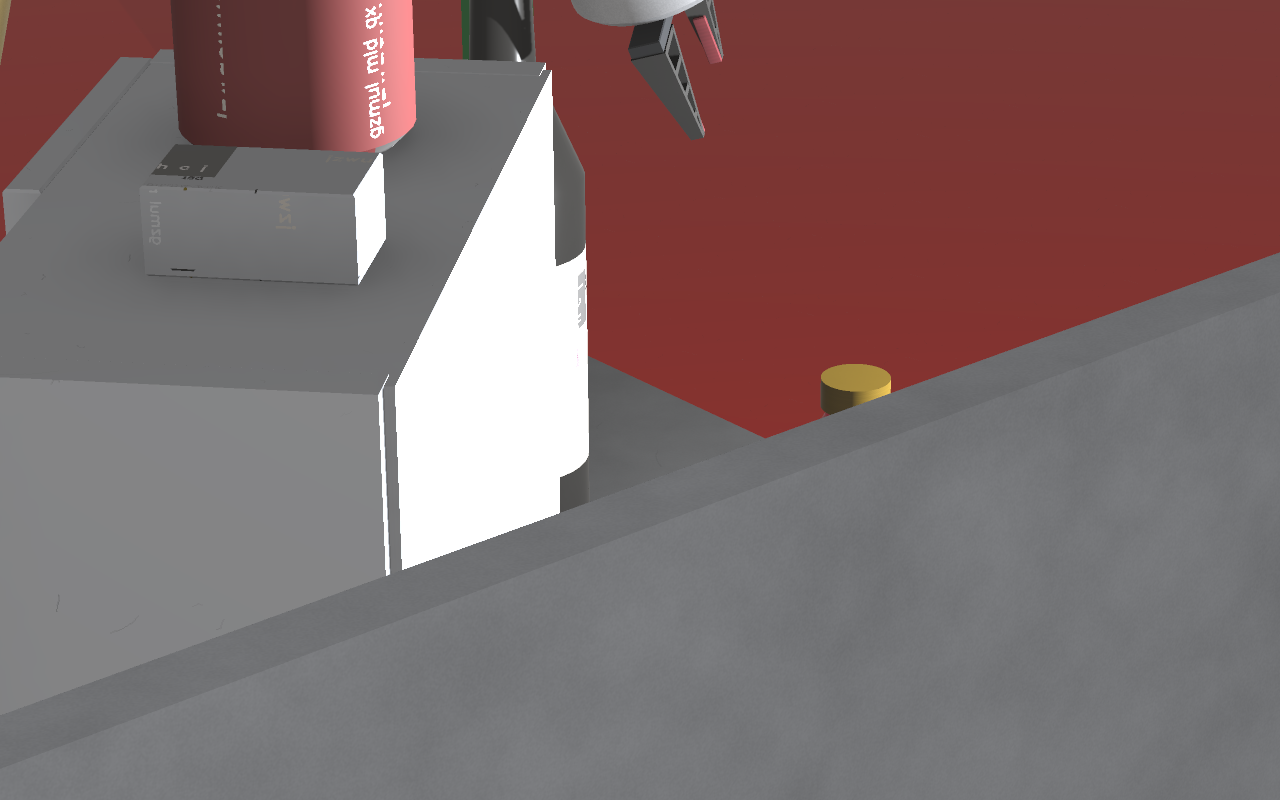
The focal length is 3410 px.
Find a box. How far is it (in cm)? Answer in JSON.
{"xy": [263, 214], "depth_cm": 111.2}
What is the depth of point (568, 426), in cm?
165.2
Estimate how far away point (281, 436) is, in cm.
104.4
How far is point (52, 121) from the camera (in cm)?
427.3
